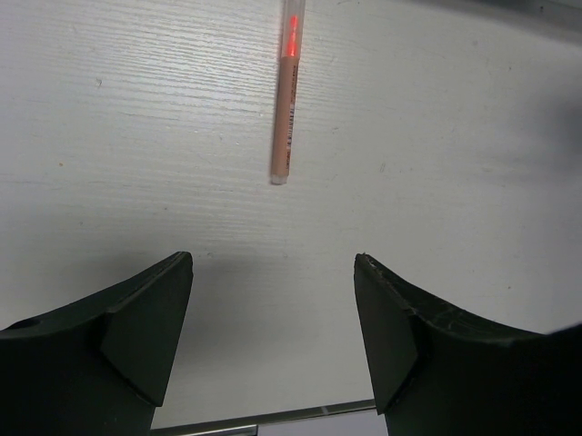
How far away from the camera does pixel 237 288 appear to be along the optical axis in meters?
0.26

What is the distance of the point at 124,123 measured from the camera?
213 millimetres

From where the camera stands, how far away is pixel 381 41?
250 millimetres

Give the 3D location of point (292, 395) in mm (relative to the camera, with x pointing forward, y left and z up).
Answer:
(289, -7, -142)

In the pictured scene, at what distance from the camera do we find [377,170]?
27.0cm

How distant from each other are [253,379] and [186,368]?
0.172 feet

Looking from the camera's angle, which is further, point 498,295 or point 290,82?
point 498,295

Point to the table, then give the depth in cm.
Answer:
[136, 110], 21.3 cm

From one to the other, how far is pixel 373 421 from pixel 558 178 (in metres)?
0.28

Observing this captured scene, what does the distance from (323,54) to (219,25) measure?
7.0cm

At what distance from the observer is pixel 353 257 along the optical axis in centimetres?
27.9

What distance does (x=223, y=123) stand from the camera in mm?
230

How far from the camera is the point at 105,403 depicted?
80 millimetres

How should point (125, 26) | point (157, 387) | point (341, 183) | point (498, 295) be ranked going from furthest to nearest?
point (498, 295) > point (341, 183) > point (125, 26) > point (157, 387)

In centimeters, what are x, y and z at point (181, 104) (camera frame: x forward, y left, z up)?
(22.0, 6.4, 7.3)

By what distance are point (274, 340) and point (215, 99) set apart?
0.18 metres

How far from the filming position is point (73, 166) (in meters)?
0.21

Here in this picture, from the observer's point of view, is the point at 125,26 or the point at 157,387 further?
the point at 125,26

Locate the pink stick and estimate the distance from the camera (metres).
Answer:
[286, 99], 0.230 metres
